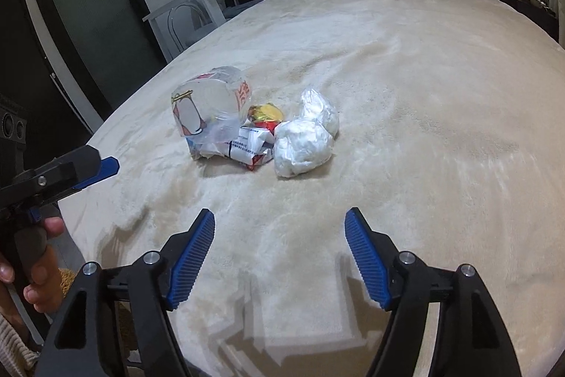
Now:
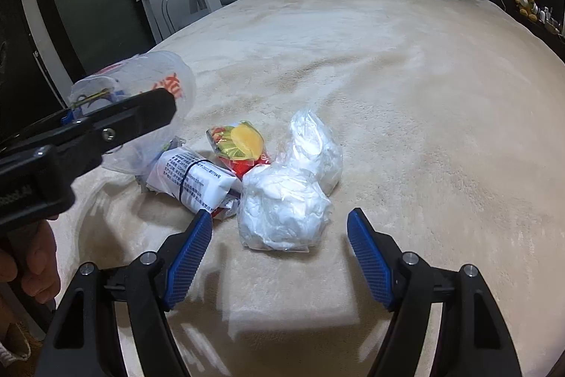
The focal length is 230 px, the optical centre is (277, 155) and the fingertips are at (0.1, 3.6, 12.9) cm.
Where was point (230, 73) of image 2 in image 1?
[250, 74]
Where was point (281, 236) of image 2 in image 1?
[303, 156]
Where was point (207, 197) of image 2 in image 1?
[251, 145]
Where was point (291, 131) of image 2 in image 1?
[302, 101]
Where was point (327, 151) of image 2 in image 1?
[327, 109]
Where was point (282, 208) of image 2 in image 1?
[301, 137]
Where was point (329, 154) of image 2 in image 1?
[328, 111]
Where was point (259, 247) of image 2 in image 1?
[288, 174]
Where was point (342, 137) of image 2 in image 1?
[339, 107]
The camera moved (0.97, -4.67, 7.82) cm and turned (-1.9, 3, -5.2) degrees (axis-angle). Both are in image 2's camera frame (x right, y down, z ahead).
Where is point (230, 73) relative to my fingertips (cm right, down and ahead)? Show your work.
Match in image 1: (250, 74)
Lens distortion: too large to triangulate
Estimated depth ≈ 27.6 cm
Right of the camera ≈ -6.0 cm
Down from the camera ≈ -10.5 cm
Offset = (right, down, depth) - fingertips = (-6.0, -10.5, 27.6) - (0.1, 3.6, 12.9) = (-6.1, -14.1, 14.7) cm
Is that point where the fingertips would close? no
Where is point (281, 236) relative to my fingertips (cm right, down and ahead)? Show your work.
Match in image 1: (303, 156)
Lens distortion: small
With the camera's turn undone = (303, 156) rotated by (1.9, -3, 5.2) degrees = (291, 150)
Disparity in y = 150 - 236 = -86 px
Pixels from centre = 150 - 155 = -5 px
Depth = (focal length · move down - pixels from centre · move ahead) / disparity = (230 · (-4.67) - (-5) · 7.82) / (-86) = (-1074.1 - (-39.1)) / (-86) = -1035 / (-86) = 12.0 cm
Right of the camera ≈ 0.2 cm
Down from the camera ≈ 4.4 cm
Offset = (right, down, depth) - fingertips = (0.2, 4.4, 12.0) - (0.1, 3.6, 12.9) = (0.1, 0.8, -0.9) cm
Is that point where the fingertips would close? yes
